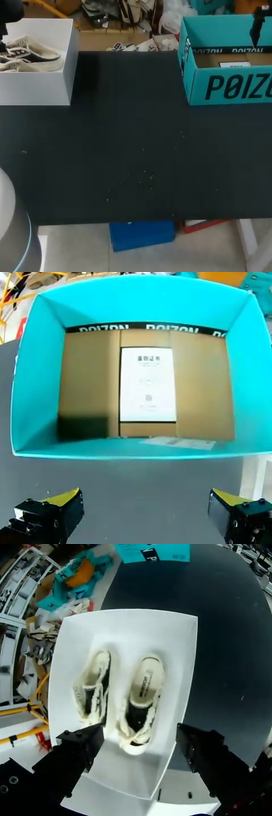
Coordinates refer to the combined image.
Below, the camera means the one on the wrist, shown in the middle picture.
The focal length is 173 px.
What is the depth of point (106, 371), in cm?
34.4
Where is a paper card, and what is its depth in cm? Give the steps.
Position in the image: (147, 386)
Edge pixels: (120, 384), (174, 384)
Apparent size = 174 - 120 = 54 px
True size: about 11.4 cm
Distance from the camera = focal length * true size / apparent size = 173 * 11.4 / 54 = 36.5 cm
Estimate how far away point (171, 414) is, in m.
0.349
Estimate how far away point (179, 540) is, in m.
0.356
